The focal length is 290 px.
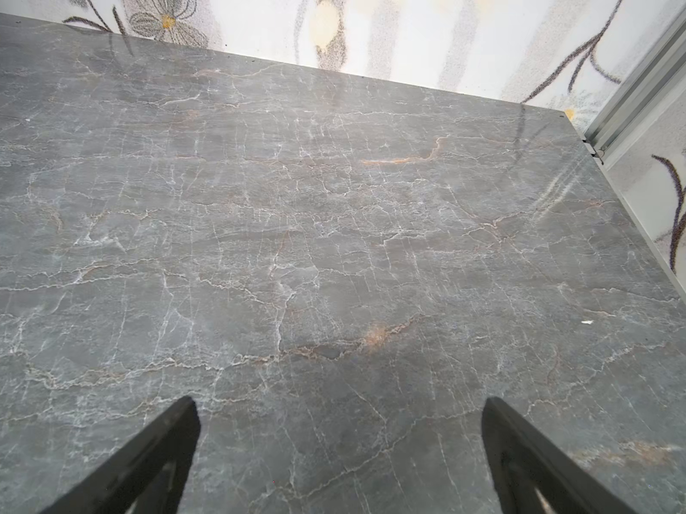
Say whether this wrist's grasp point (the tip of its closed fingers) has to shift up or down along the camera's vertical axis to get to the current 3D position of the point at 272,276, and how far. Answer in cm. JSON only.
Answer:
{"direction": "up", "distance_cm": 3.5}

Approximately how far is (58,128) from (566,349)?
0.467 meters

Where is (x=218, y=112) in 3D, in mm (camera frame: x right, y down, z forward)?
(-137, -149, 312)

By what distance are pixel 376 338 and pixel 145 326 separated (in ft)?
0.477

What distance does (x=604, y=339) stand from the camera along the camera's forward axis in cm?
20.9

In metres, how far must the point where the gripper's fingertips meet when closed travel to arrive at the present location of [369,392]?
0.081

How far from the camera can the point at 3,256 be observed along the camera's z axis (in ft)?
0.634

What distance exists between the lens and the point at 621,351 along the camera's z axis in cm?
20.5

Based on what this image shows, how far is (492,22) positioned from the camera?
1.139 ft

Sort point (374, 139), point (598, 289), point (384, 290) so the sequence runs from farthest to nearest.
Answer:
point (374, 139)
point (598, 289)
point (384, 290)

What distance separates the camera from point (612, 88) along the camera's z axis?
15.08 inches

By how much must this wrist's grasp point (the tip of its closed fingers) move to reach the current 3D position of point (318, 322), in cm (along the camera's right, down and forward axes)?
(-1.4, -0.8, 9.5)

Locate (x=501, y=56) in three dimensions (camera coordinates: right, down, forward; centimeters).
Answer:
(20.2, -24.0, 37.0)

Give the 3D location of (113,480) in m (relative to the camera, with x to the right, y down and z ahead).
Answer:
(-0.050, 0.045, 0.062)

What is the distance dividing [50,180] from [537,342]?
0.396 m

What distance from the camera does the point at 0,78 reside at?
1.004ft

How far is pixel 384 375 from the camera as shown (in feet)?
0.585

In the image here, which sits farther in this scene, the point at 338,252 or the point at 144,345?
the point at 338,252

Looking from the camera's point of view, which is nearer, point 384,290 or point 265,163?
point 384,290

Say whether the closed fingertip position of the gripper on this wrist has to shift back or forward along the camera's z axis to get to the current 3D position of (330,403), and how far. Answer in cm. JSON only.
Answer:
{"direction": "forward", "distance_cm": 7.0}

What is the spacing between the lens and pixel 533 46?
1.179ft

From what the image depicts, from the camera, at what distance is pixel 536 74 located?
1.251ft

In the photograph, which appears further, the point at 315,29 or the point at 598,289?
the point at 315,29

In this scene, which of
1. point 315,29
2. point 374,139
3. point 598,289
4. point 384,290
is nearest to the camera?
point 384,290

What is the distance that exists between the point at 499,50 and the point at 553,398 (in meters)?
0.380

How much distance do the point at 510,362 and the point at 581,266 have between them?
118 millimetres

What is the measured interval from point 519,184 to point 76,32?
599 mm
